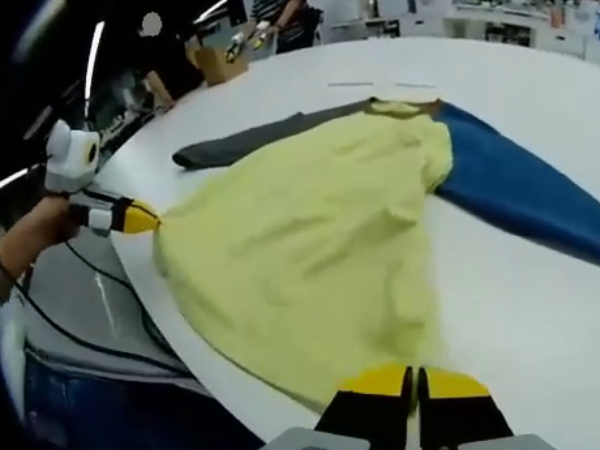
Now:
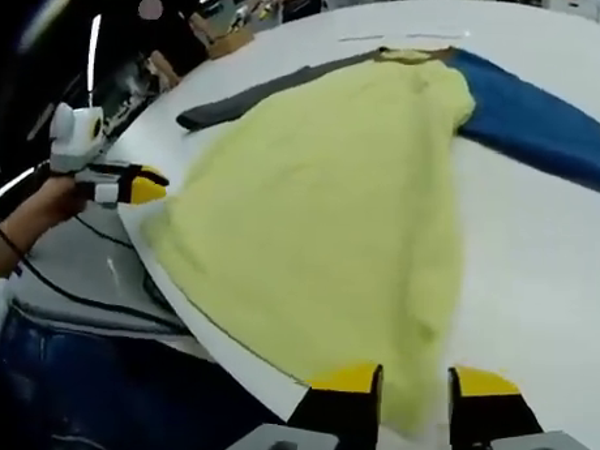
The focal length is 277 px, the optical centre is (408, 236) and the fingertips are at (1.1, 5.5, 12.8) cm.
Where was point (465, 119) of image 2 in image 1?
[444, 178]
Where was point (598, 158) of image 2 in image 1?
[566, 219]
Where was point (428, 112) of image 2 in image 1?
[411, 171]
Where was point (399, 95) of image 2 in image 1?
[386, 152]
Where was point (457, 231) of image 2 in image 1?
[434, 286]
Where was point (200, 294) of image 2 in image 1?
[197, 319]
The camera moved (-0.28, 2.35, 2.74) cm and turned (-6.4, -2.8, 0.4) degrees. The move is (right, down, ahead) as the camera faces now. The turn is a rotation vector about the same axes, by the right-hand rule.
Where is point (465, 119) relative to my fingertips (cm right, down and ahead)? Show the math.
Same point in image 1: (444, 178)
Lens distortion: too large to triangulate
Estimated depth ≈ 23.1 cm
Right of the camera ≈ 5.2 cm
Down from the camera ≈ -10.6 cm
From the fingertips = (right, down, depth) − fingertips = (5.2, -10.6, 23.1) − (1.1, 5.5, 12.8) = (4.1, -16.1, 10.3) cm
If I closed now, would that point be between the fingertips? no
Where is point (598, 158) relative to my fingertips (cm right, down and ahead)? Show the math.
Same point in image 1: (566, 219)
Lens distortion: too large to triangulate
Estimated depth ≈ 18.7 cm
Right of the camera ≈ 16.1 cm
Down from the camera ≈ -6.7 cm
From the fingertips = (right, down, depth) − fingertips = (16.1, -6.7, 18.7) − (1.1, 5.5, 12.8) = (15.0, -12.2, 5.9) cm
If I closed now, would that point be between the fingertips? no
